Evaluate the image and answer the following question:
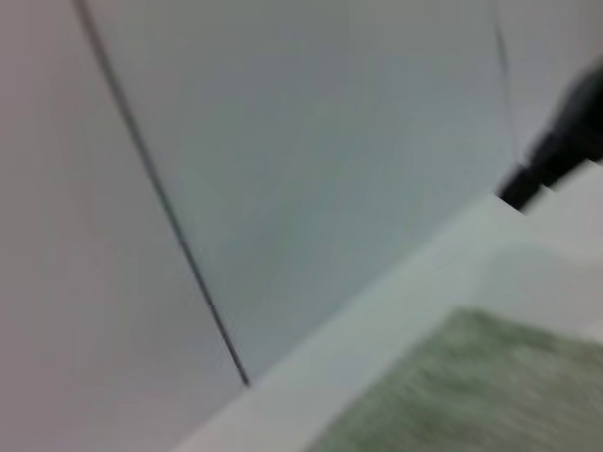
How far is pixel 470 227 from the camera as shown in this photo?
1.882ft

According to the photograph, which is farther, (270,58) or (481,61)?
(481,61)

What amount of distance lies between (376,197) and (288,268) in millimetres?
106

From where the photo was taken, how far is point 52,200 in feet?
1.15

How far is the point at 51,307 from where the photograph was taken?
35.9 centimetres

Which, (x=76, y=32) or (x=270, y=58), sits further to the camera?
(x=270, y=58)

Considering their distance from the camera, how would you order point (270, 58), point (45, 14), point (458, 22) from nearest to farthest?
point (45, 14), point (270, 58), point (458, 22)

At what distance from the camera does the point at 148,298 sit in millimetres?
398

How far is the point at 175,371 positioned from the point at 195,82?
198mm

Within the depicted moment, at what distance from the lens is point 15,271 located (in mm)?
345

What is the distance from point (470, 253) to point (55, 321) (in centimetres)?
34.5

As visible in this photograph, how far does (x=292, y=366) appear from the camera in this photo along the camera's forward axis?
467 millimetres

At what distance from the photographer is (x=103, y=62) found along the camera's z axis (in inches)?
13.96

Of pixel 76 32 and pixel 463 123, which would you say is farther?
pixel 463 123

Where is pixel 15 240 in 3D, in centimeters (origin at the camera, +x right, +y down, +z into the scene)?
(-16.3, 0.8, 34.3)

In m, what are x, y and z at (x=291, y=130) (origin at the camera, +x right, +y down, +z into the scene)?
(-0.007, -0.071, 0.444)

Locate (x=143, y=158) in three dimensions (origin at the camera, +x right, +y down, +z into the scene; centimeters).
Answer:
(-10.0, -4.3, 37.9)

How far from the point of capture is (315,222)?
47.5 centimetres

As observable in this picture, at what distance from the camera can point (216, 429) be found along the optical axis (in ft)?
1.42

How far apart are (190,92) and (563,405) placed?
11.65 inches

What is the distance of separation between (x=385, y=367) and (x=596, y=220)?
0.786 ft

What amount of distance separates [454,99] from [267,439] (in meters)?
0.34

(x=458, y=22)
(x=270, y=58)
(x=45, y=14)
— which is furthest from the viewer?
(x=458, y=22)
